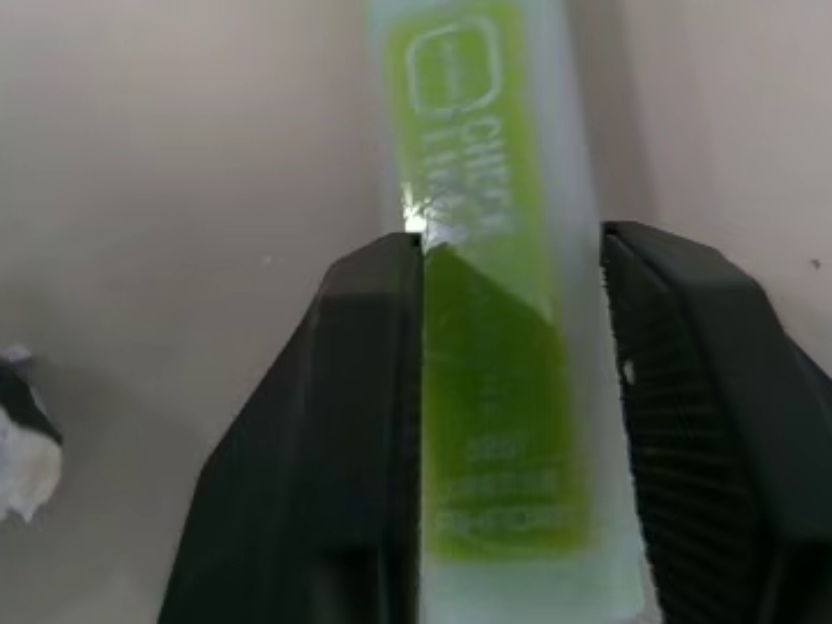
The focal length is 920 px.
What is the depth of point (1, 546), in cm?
11.3
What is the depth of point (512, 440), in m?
0.092
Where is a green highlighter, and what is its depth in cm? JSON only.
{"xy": [531, 544], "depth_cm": 9.1}
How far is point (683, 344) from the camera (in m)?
0.073
